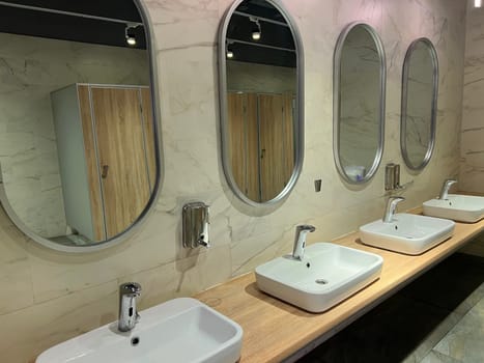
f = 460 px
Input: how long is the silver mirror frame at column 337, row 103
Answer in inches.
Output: Best guess, 33.5 inches.
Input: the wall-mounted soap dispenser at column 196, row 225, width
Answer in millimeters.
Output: Roughly 110 millimeters.
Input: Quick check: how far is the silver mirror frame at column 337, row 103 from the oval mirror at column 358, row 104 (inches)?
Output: That's roughly 9.9 inches.
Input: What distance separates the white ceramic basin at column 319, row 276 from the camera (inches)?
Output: Maybe 84.1 inches.
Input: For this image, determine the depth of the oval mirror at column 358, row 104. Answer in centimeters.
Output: Estimated at 266.0 centimeters.
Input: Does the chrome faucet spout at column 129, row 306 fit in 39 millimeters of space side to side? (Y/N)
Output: N.
